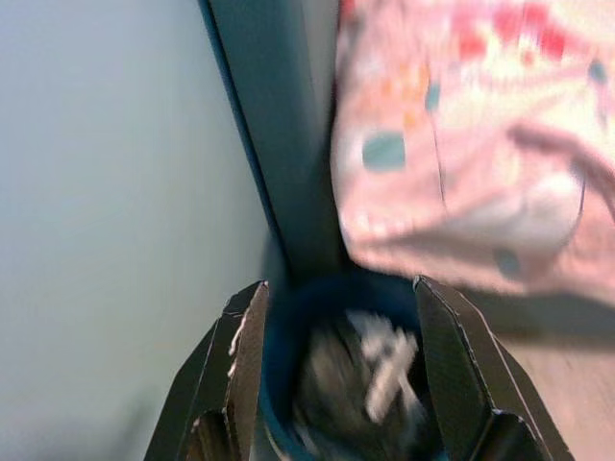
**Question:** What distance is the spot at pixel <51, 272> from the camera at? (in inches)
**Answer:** 7 in

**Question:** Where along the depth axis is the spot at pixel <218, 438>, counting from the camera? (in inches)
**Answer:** 3 in

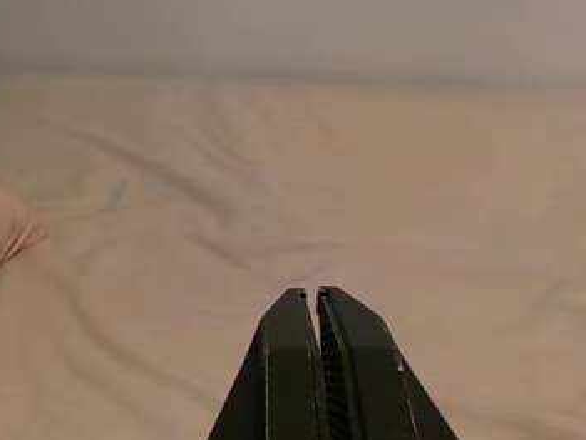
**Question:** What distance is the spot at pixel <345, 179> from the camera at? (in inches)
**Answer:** 31 in

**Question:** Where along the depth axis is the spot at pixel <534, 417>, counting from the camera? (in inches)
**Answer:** 21 in

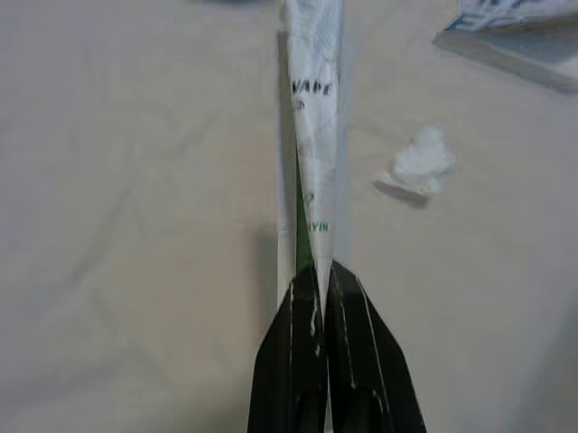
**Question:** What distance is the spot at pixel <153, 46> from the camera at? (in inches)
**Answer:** 17 in

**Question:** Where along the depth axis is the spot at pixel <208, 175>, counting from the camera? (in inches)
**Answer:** 12 in

